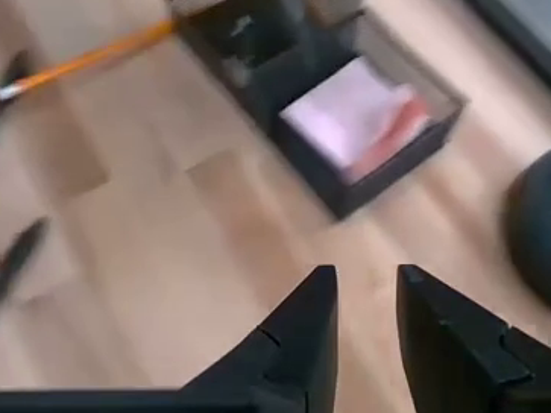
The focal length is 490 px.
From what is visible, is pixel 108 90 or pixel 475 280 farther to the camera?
pixel 108 90

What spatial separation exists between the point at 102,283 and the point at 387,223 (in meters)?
0.18

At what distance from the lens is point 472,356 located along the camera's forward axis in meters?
0.06

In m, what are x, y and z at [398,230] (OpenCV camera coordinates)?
(0.083, 0.016, 0.325)

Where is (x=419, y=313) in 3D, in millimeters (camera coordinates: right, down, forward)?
(25, 19, 85)

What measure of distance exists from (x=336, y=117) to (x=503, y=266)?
0.15 m

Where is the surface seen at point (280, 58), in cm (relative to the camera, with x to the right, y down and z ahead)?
(0.4, -9.5, 31.8)

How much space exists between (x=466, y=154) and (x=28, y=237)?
29.9 centimetres

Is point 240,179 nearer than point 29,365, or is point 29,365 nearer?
point 29,365

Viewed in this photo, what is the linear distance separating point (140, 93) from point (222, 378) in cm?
33.9

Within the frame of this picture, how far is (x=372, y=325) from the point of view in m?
0.30

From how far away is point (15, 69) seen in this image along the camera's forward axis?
379 millimetres

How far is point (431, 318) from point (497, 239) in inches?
10.75

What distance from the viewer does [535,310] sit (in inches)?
11.84

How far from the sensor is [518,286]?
30.7 cm

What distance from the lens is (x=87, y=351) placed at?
0.30m

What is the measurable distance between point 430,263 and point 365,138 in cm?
9.5

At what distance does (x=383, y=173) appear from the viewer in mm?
315

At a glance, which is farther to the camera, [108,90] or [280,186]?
[108,90]

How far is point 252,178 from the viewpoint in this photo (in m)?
0.34

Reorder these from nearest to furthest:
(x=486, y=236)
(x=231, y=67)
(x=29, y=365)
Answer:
1. (x=29, y=365)
2. (x=486, y=236)
3. (x=231, y=67)

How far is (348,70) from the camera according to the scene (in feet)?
1.17

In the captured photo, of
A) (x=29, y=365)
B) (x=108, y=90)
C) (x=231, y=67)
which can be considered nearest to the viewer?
(x=29, y=365)
